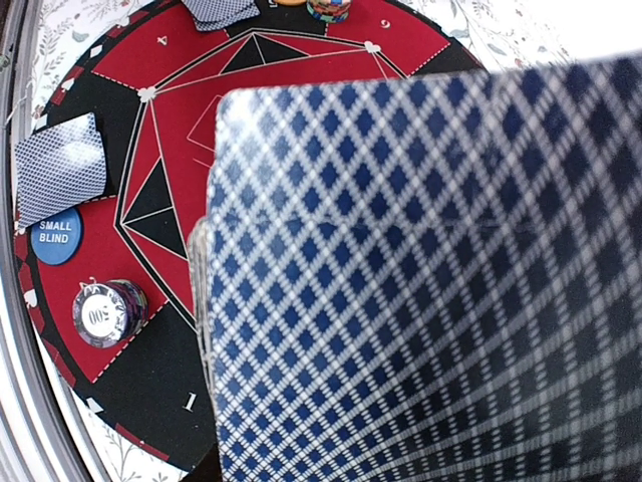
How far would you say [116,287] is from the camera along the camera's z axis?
18.6 centimetres

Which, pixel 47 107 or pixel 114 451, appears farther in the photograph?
pixel 47 107

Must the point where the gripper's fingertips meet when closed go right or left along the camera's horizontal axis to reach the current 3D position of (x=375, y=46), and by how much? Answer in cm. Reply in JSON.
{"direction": "right", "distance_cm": 4.9}

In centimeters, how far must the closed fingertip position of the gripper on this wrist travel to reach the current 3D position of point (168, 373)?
15.8

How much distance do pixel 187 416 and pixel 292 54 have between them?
0.981ft

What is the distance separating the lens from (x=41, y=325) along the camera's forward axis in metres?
0.189

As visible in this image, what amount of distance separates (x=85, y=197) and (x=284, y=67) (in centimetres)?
19.0

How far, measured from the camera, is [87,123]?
21.3cm

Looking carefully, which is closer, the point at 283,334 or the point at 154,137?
the point at 283,334

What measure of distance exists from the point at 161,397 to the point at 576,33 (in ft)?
2.232

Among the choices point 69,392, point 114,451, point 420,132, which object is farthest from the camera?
point 69,392

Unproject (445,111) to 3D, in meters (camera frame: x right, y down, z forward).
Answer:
(0.014, -0.015, 0.036)

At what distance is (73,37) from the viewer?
23.8 cm

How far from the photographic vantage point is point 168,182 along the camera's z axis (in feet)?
0.753

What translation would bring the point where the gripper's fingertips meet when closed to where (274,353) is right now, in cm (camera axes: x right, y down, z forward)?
(-0.8, -3.6, -4.7)

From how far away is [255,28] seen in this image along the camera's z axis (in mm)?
270

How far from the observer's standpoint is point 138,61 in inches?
9.58

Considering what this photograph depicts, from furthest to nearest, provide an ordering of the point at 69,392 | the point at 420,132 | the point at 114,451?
1. the point at 69,392
2. the point at 114,451
3. the point at 420,132

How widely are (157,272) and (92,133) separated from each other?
0.124 metres

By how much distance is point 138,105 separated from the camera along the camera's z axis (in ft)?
0.775

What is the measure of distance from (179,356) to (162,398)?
33mm

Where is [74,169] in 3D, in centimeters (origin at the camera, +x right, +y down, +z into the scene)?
(-19.2, -5.4, 21.3)

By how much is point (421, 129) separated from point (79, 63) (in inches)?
13.46

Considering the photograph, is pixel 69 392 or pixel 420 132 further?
pixel 69 392

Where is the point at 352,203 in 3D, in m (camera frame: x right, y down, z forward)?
(0.004, -0.004, 0.041)

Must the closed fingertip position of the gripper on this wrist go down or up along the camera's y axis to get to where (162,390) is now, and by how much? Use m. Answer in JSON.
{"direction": "down", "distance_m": 0.051}

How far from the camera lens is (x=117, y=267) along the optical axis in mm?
211
